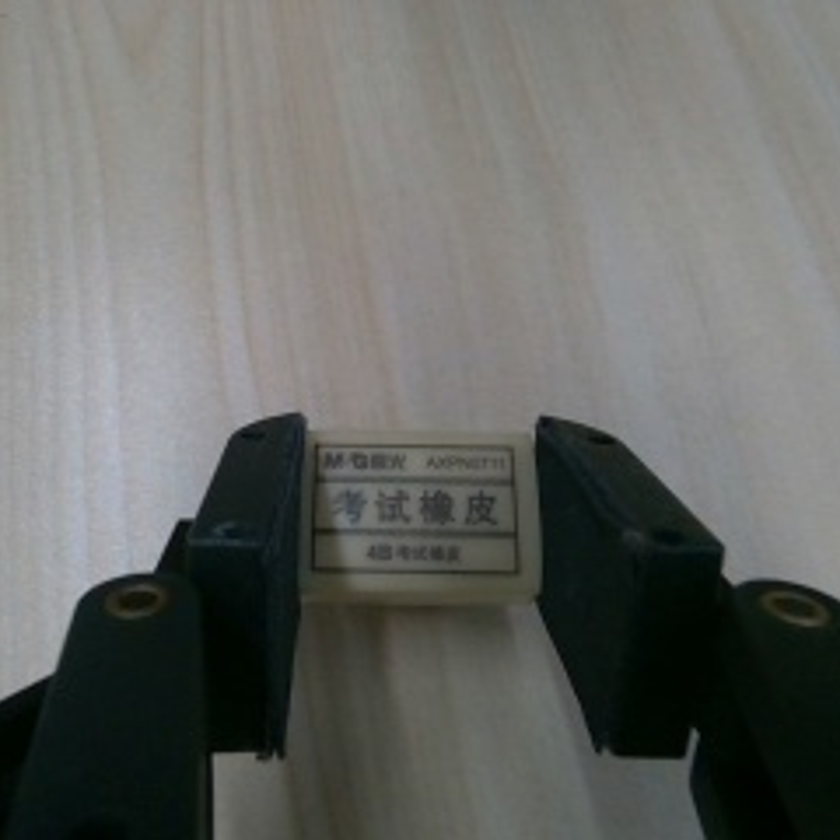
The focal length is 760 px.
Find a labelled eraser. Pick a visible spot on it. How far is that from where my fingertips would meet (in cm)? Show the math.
Where the fingertips would meet: pixel (401, 478), depth ≈ 11.2 cm
Labelled eraser: pixel (418, 498), depth ≈ 8.7 cm
Ahead = object depth - fingertip depth = 8.7 - 11.2 = -2.5 cm
Right of the fingertips ≈ 0.0 cm
Down from the fingertips ≈ 0.0 cm
Total distance = √(ahead² + right² + down²) = √((-2.5)² + 0.0² + 0.0²) = 2.5 cm
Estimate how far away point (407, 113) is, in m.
0.15
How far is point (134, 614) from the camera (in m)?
0.07
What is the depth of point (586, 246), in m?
0.14
